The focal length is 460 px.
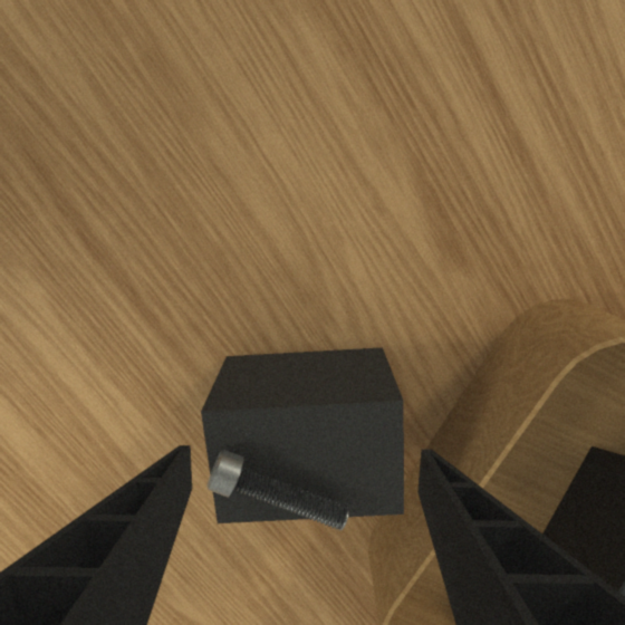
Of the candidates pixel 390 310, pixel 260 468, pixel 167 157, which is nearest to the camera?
pixel 260 468

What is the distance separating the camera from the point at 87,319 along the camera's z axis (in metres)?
0.28

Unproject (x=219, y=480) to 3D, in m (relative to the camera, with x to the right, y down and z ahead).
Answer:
(-0.041, 0.074, 0.205)

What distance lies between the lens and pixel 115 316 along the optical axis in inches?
10.78

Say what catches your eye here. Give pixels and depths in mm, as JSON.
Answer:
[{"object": "box", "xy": [309, 430], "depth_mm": 218}, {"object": "bolt", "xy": [273, 491], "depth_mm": 213}]

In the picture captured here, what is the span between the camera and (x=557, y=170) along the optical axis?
25.0cm

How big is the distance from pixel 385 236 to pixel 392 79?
0.260ft

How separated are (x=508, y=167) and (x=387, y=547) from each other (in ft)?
0.77

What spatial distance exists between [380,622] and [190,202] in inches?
10.33

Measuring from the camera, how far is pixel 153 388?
0.944 feet

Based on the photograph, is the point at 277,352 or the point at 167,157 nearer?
the point at 167,157

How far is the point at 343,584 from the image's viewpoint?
0.33 metres

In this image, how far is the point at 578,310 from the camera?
0.817 feet

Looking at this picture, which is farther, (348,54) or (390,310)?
(390,310)

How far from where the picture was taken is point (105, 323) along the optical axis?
27.5cm

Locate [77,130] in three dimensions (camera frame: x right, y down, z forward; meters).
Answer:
(-0.123, -0.096, 0.244)

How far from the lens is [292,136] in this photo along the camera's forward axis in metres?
0.24

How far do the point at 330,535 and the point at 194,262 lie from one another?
0.21 meters
